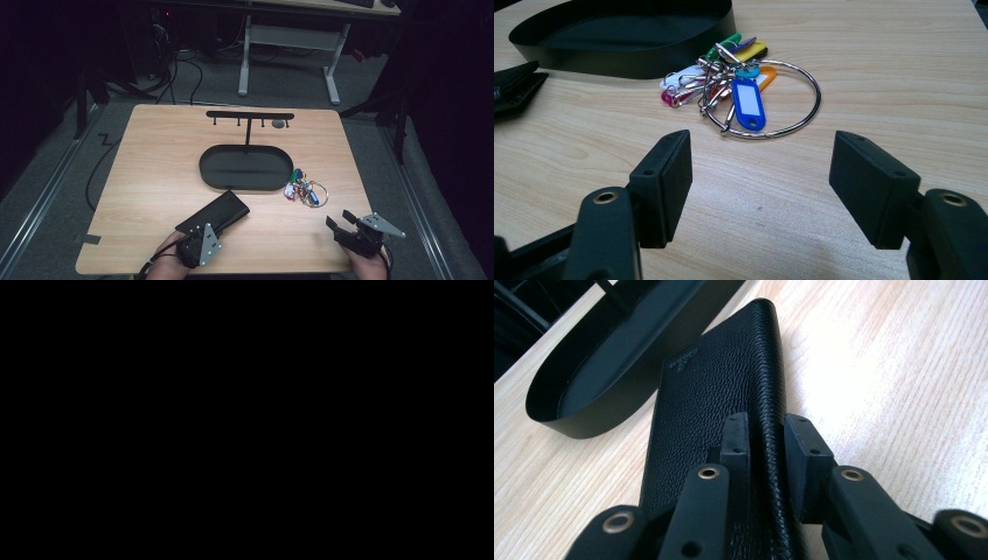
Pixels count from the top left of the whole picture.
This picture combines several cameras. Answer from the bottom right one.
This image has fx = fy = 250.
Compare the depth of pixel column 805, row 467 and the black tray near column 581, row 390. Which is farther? The black tray near column 581, row 390.
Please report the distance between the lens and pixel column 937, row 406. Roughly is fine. 12 centimeters.
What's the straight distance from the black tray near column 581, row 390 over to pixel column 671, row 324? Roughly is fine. 14 centimeters.
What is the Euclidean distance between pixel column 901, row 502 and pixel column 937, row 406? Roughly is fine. 5 centimeters.
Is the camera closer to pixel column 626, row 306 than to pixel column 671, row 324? No.
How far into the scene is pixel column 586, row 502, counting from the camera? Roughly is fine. 18 centimeters.
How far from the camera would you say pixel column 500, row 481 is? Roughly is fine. 24 centimeters.
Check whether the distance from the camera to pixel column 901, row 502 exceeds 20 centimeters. No.
